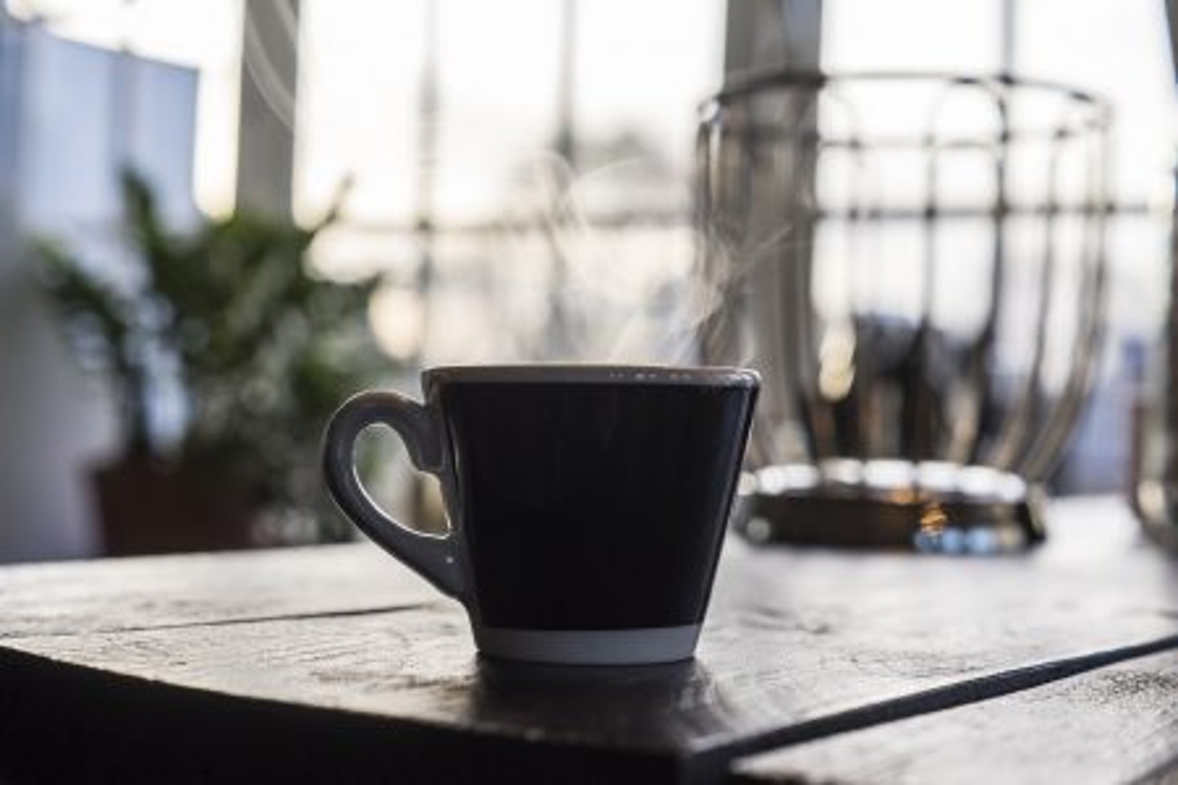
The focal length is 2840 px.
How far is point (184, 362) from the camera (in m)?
3.55
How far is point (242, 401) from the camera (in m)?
3.58
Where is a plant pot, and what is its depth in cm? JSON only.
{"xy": [168, 511], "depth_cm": 342.9}
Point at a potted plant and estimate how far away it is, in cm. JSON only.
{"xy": [215, 372], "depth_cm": 354.2}
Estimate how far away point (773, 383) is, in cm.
117.2
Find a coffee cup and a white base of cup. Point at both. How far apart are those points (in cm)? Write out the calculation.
Coffee cup: pixel (564, 501), depth ≈ 67.2 cm
White base of cup: pixel (590, 645), depth ≈ 67.4 cm
Gap in the image plane ≈ 3.5 cm
Depth gap = 67.4 - 67.2 = 0.2 cm
Straight-line distance = sqrt(gap in the image plane^2 + depth gap^2) = sqrt(3.5^2 + 0.2^2) = 3.5 cm
